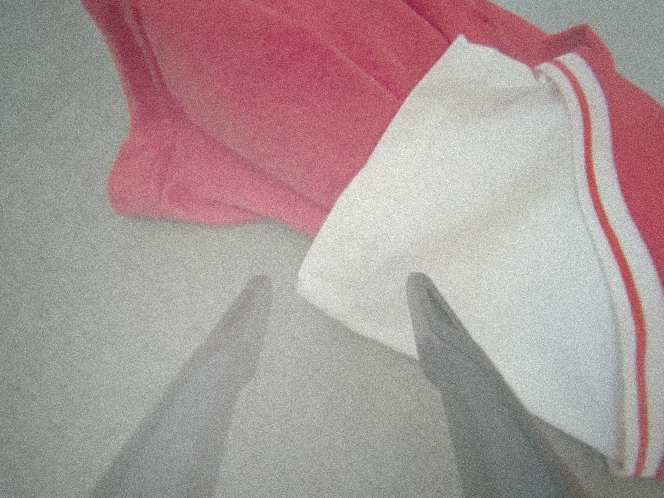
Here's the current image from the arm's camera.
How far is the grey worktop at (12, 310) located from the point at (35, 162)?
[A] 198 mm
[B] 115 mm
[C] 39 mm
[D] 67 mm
D
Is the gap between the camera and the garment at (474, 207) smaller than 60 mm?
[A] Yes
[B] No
B
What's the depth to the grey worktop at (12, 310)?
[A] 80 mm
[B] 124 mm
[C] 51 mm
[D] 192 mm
B
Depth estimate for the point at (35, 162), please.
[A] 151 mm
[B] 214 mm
A
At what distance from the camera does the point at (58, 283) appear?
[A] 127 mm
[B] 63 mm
A
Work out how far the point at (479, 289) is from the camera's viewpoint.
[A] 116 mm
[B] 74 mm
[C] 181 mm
A
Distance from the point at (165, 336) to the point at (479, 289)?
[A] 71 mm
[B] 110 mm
B
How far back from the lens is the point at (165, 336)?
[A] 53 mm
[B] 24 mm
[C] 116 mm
C
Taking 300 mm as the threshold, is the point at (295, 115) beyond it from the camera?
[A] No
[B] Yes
A
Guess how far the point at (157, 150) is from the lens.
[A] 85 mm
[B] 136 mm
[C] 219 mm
B
